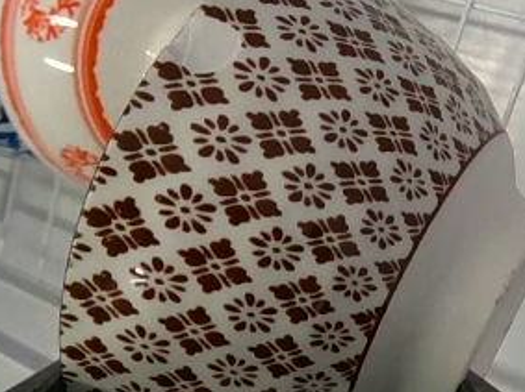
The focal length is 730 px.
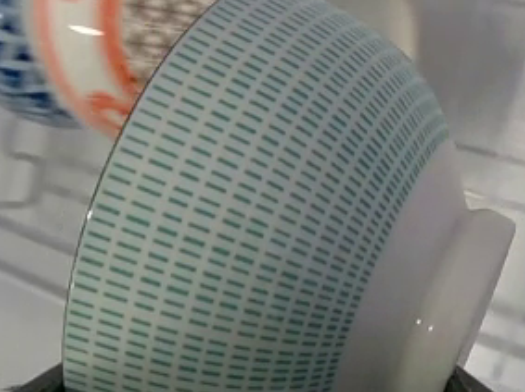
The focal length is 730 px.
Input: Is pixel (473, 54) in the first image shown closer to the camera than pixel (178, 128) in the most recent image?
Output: no
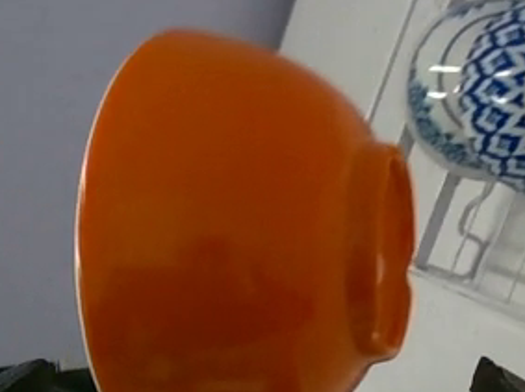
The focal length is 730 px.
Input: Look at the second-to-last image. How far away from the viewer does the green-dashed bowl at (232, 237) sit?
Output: 11.3 cm
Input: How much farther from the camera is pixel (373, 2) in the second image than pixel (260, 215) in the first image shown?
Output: 12.5 cm
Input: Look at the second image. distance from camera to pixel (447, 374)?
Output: 12.2 cm
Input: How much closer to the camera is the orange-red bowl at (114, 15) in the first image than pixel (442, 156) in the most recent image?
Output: 24.8 cm
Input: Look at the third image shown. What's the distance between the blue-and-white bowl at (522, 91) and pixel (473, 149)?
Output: 5.3 cm
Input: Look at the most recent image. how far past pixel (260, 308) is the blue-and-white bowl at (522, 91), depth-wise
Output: 23.1 cm
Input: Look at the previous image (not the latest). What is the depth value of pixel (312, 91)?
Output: 12.2 cm
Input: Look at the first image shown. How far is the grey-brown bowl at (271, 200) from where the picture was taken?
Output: 11.0 cm
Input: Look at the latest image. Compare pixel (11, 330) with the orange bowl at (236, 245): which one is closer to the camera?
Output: the orange bowl at (236, 245)
